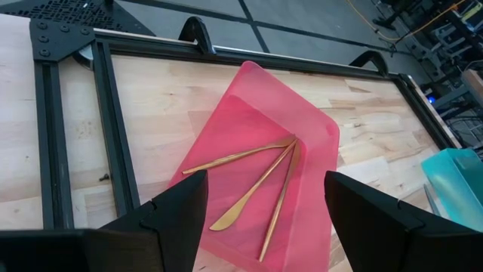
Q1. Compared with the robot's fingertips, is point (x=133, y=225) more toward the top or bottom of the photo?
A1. Point (x=133, y=225) is closer to the bottom edge than the robot's fingertips.

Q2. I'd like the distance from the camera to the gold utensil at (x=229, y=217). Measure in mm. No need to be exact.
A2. Its depth is about 290 millimeters.

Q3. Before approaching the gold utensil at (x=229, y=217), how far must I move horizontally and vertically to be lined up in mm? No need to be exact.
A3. 28 millimeters left and 133 millimeters down in the gripper frame.

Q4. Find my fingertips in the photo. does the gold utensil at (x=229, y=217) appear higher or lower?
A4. In the photo, the gold utensil at (x=229, y=217) appears lower than the fingertips.

